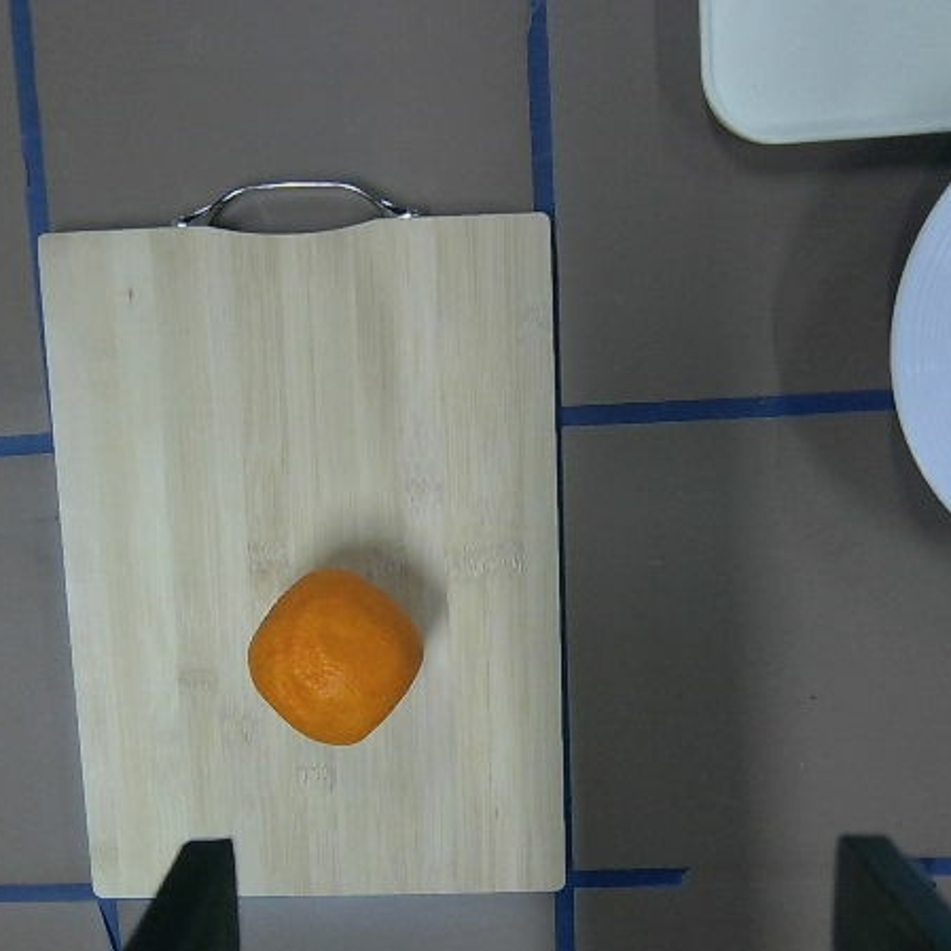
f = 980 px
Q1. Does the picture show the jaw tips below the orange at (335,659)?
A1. Yes.

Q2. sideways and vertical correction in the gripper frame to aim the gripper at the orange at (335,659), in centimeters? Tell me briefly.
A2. Go 6.1 centimeters left and 3.2 centimeters down.

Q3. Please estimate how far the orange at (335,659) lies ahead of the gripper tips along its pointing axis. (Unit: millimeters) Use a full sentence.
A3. Moving straight along its axis, the tool tip reaches the level of the orange at (335,659) after 254 millimeters.

